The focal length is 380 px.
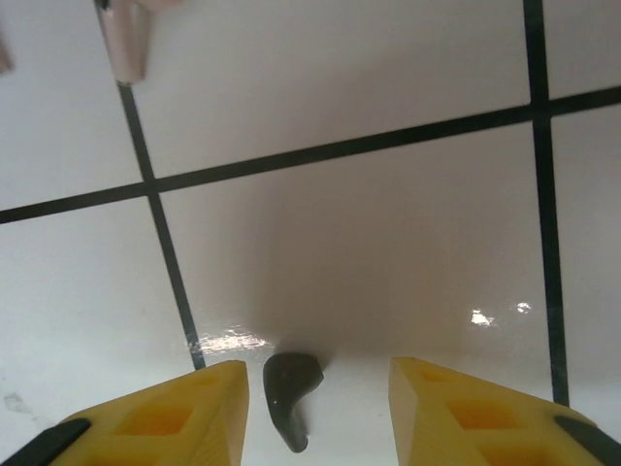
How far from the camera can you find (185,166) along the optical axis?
0.338 feet

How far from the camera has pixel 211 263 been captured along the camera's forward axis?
0.108m

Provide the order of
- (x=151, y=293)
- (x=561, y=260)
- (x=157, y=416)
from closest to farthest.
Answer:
(x=157, y=416)
(x=561, y=260)
(x=151, y=293)

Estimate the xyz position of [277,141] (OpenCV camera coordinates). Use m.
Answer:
(-0.008, -0.024, 0.097)

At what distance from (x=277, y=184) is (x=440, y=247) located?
0.146 feet

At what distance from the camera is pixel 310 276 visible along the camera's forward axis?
10.4cm

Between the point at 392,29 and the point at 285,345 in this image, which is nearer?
the point at 392,29

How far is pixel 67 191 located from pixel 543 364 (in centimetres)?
14.0

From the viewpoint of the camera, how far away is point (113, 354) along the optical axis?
12.1cm

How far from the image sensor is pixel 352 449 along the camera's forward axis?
11.5 cm

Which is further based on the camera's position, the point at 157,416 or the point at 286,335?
the point at 286,335

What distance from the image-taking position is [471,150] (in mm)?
91

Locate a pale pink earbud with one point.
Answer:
(127, 40)

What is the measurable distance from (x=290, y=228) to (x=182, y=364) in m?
0.056

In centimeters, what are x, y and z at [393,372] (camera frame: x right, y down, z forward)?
(1.9, 3.1, 8.8)

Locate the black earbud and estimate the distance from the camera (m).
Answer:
(289, 387), 0.102 m

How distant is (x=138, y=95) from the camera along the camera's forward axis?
0.330 feet

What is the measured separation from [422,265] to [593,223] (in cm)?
4.1

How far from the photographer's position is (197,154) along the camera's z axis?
0.102 m
